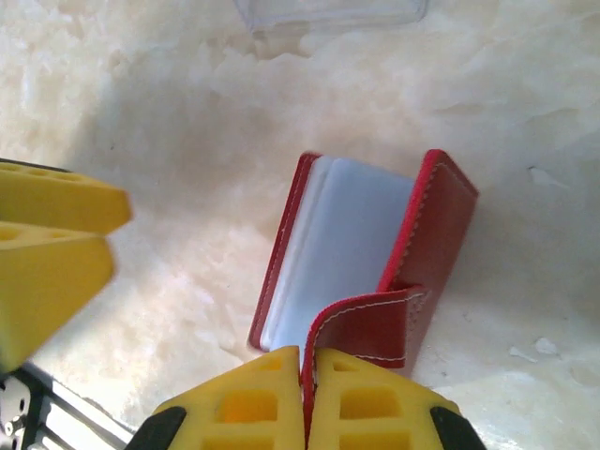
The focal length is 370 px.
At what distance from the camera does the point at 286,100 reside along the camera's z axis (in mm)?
216

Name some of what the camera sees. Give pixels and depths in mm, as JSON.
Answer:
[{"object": "card holder", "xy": [375, 267], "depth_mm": 155}]

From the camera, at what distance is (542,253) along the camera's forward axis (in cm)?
15.7

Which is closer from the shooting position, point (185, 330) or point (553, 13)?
point (553, 13)

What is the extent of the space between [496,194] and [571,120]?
0.042 metres

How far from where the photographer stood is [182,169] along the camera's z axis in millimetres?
249

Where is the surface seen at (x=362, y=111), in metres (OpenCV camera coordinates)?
(0.033, -0.063, 0.195)

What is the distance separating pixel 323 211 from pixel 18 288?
0.108m

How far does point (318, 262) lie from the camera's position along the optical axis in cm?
16.1

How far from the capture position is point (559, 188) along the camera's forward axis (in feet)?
0.510

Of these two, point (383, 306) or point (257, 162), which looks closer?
point (383, 306)

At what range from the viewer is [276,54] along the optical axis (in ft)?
0.723

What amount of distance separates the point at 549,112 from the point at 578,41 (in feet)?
0.100

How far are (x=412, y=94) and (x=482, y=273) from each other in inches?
3.67

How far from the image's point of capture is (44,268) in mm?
100

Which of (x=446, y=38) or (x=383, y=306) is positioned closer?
(x=383, y=306)

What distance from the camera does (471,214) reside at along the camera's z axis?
166mm

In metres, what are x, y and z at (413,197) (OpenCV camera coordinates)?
(0.034, -0.010, 0.111)
